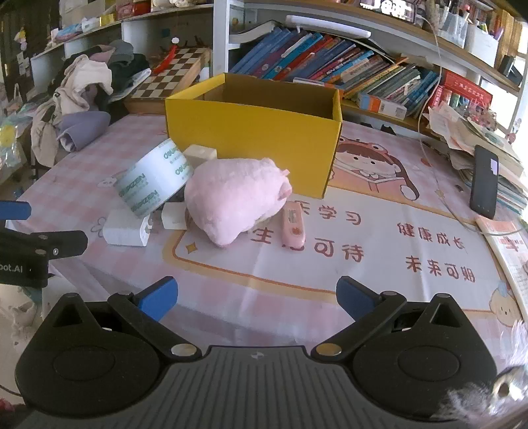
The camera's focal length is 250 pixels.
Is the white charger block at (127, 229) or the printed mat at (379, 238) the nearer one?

The white charger block sits closer.

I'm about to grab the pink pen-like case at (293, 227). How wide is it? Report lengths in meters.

Around 0.024 m across.

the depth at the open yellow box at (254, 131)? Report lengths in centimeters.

Approximately 30.1 cm.

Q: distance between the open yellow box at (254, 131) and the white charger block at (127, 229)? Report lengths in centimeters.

About 19.4 cm apart.

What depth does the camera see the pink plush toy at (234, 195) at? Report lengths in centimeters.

Approximately 22.3 cm.

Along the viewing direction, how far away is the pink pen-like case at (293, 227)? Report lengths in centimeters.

27.3 cm.

